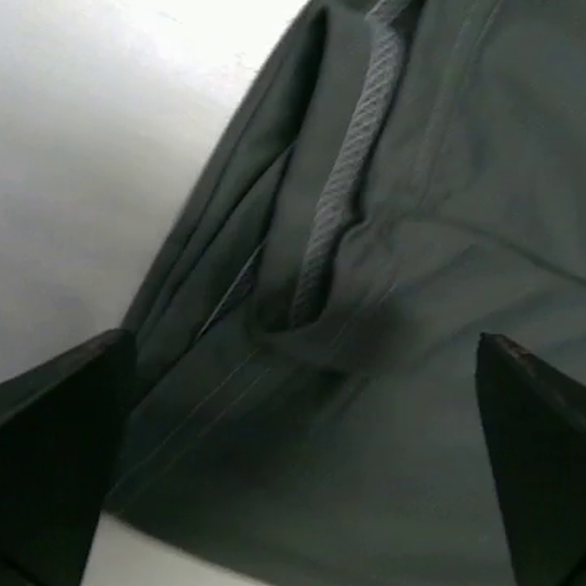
Q1. From the wrist camera view, how far is the shirt located at (515, 205) from the fingertips?
A1. Approx. 9.1 centimeters.

